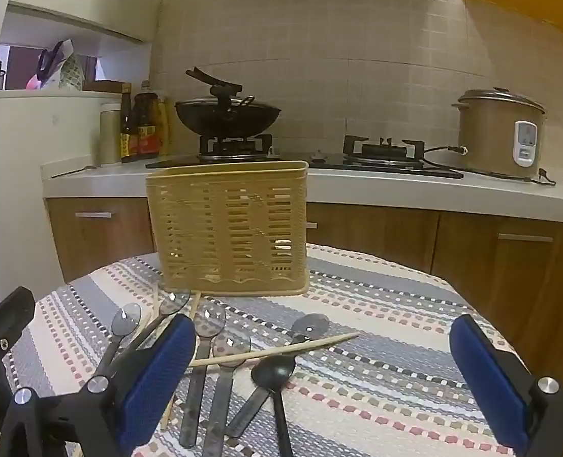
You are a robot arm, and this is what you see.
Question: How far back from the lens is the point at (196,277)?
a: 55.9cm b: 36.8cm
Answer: b

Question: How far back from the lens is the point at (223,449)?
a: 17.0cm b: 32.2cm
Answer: a

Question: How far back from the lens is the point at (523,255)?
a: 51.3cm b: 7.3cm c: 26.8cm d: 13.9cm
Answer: a

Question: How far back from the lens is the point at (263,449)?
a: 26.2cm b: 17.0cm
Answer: b

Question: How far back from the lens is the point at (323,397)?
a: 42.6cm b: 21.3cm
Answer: b

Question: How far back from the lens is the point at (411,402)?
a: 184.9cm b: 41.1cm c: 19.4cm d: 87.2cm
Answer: c

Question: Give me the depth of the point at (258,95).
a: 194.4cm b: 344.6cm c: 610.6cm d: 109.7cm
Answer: d

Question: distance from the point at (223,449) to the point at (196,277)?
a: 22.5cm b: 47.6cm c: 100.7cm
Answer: a

